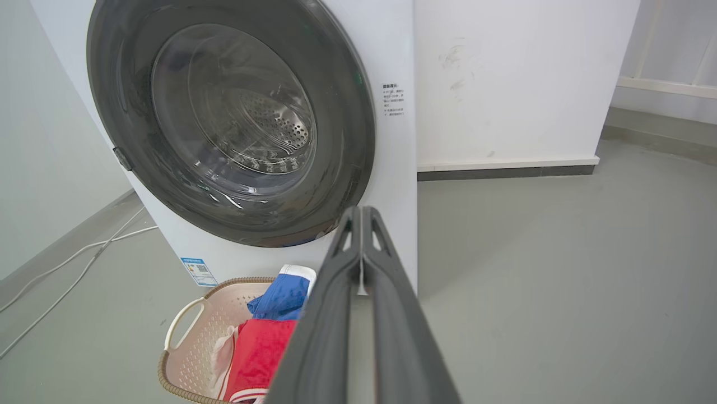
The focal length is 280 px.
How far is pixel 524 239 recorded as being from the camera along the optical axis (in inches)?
31.97

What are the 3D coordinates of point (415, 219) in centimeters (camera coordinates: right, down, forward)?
(11.5, 3.9, 52.9)

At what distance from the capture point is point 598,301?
0.622 meters

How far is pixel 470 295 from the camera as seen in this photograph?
686 mm

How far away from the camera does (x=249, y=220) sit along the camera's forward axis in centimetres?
55.1

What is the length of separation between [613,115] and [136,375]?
6.685ft

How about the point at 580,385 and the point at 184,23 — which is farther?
the point at 580,385

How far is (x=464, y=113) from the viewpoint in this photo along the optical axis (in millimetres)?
980

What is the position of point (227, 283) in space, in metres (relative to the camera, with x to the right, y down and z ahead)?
(-0.289, 0.190, 0.619)

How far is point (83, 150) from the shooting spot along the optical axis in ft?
3.612

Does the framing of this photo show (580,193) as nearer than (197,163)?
No

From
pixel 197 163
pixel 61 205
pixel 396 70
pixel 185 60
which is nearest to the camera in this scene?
pixel 396 70

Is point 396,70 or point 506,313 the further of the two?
point 506,313

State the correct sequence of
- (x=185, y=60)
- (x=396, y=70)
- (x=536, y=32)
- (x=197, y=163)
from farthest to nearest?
(x=536, y=32) > (x=197, y=163) > (x=185, y=60) > (x=396, y=70)

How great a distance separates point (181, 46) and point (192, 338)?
53.9 cm

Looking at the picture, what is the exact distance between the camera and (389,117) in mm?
423

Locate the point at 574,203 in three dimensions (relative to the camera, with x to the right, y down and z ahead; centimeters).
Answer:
(73.6, 1.6, 91.0)

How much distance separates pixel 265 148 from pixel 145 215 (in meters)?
1.048

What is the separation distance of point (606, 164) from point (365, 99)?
1.221m

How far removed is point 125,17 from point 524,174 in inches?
47.81

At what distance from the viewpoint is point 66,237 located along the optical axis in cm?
104.6

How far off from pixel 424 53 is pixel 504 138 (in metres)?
0.426

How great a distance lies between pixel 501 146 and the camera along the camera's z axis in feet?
3.365
